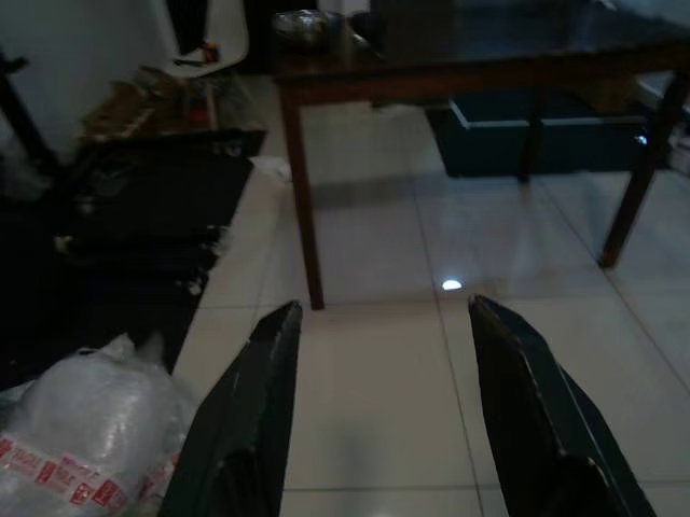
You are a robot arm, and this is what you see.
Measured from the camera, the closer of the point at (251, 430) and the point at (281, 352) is the point at (251, 430).
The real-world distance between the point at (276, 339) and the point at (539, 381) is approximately 50 millimetres.
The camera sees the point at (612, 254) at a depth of 1366 millimetres.
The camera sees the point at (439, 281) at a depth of 1363 millimetres.
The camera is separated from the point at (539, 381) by 77 millimetres.
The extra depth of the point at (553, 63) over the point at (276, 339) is 843 millimetres.
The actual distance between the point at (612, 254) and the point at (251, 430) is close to 1538 millimetres.
